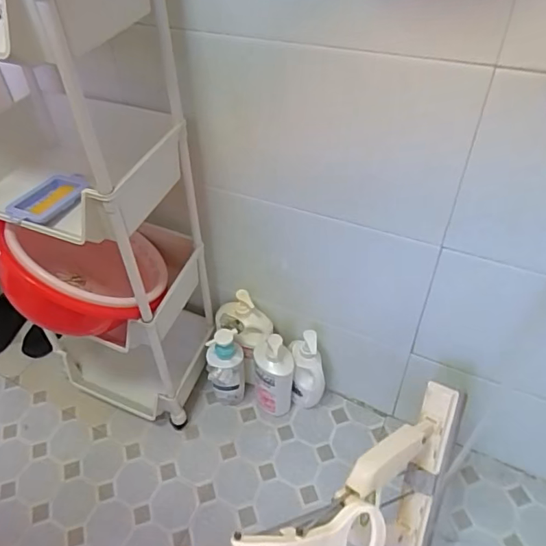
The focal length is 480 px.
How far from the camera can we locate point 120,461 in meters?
1.078

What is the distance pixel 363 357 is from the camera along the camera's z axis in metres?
1.071

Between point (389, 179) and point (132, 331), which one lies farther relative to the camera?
point (132, 331)

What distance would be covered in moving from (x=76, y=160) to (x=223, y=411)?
0.671 m

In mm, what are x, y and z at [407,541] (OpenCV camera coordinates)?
(215, 435, 829)

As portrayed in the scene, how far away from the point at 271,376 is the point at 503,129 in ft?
2.170

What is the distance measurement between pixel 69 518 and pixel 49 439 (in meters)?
0.189

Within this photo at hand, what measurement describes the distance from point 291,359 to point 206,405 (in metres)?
0.285

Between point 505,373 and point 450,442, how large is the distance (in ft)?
0.582

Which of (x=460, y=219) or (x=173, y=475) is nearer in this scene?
(x=460, y=219)

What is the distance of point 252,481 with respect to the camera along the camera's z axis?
42.17 inches

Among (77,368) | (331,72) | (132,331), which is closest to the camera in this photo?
(331,72)

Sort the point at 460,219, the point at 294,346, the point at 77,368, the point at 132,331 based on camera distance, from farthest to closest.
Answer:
the point at 77,368, the point at 294,346, the point at 132,331, the point at 460,219

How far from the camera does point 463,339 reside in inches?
35.68

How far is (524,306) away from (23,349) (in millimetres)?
1160

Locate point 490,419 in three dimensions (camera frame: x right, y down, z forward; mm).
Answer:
(431, 289, 1012)

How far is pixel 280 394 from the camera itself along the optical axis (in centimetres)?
108.9

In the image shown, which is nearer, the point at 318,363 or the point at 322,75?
the point at 322,75

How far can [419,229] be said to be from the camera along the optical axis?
2.570ft

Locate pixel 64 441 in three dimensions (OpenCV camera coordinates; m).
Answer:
(-0.484, 0.387, 1.103)

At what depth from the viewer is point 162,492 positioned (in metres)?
1.049

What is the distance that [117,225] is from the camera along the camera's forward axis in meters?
0.671

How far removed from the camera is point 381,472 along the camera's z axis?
701 mm
